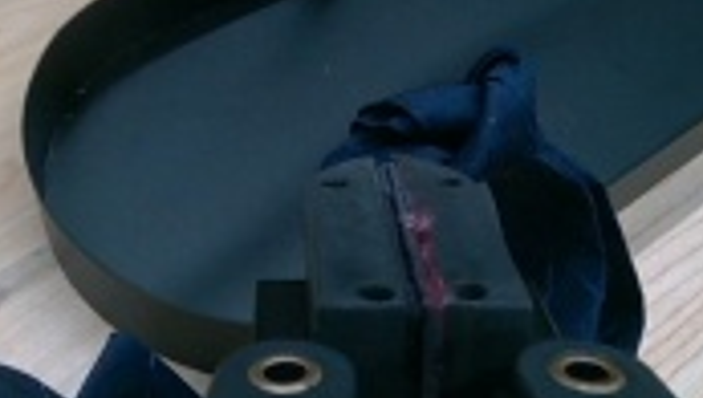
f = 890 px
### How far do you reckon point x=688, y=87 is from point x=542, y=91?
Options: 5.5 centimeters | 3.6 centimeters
5.5 centimeters

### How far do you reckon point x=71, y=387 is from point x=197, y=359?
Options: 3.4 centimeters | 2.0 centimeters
3.4 centimeters

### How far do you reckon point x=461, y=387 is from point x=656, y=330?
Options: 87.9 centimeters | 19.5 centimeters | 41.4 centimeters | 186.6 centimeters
19.5 centimeters

